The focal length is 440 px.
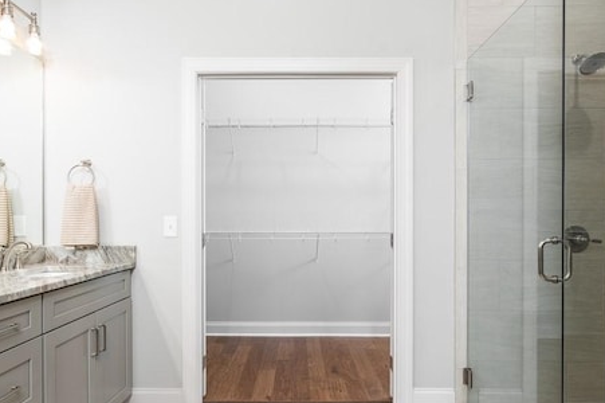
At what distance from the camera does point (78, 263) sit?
250 centimetres

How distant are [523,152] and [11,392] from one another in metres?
2.19

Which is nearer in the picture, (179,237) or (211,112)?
(179,237)

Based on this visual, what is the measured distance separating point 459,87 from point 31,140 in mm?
2424

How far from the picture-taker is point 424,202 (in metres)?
2.56

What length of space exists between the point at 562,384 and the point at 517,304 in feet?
1.40

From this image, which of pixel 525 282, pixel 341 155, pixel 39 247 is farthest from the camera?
pixel 341 155

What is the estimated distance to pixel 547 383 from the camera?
1.73 m

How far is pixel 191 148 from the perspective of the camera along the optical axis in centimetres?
254

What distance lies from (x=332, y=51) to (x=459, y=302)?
1618mm

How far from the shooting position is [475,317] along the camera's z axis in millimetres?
2417

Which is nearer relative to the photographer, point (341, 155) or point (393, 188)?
point (393, 188)

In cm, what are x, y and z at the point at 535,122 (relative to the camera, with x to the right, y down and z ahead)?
(97, -32, 186)

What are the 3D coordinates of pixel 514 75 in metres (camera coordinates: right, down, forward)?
(0.97, -0.57, 2.05)

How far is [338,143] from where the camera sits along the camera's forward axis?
4.08m

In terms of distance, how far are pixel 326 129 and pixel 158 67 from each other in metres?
1.85

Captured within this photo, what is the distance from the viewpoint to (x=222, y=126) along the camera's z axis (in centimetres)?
400

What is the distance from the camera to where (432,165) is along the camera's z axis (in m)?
2.56

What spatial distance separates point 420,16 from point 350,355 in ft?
8.28

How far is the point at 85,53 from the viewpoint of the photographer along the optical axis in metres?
2.57

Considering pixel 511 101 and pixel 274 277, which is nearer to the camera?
pixel 511 101

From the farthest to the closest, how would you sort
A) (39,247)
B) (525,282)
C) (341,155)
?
(341,155) > (39,247) > (525,282)

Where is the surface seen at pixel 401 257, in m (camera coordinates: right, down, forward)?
(0.57, 0.32, 2.54)
